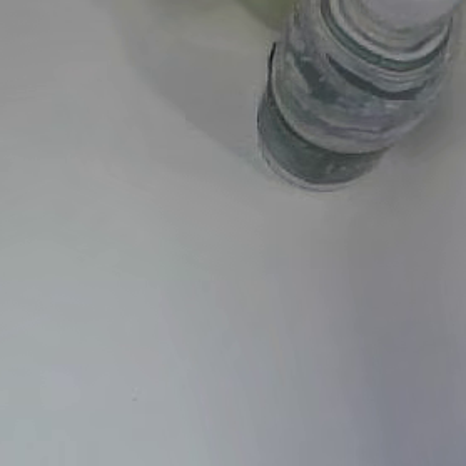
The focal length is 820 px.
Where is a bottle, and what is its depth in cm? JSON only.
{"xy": [364, 52], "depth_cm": 24.9}
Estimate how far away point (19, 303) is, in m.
0.394
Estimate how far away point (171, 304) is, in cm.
39.0
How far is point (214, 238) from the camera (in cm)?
39.0
